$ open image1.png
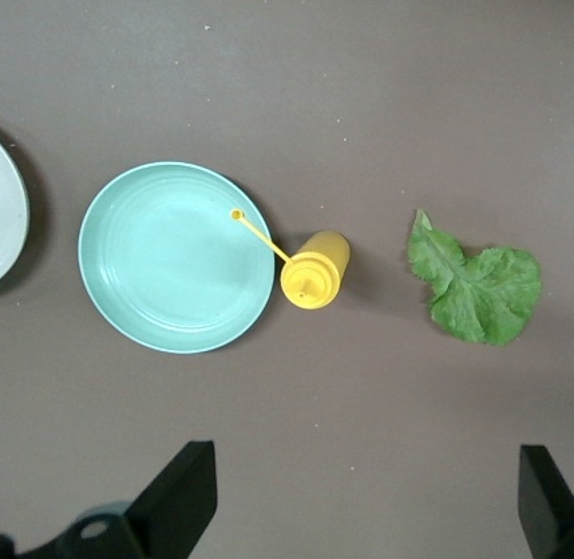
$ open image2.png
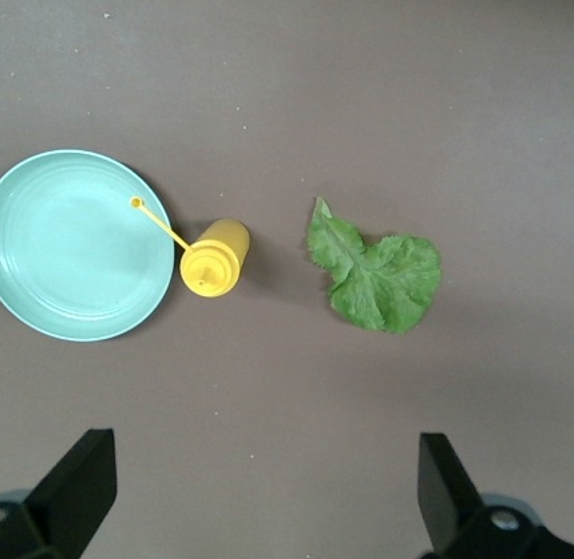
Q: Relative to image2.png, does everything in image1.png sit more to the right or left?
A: right
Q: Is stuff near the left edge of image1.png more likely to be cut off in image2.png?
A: yes
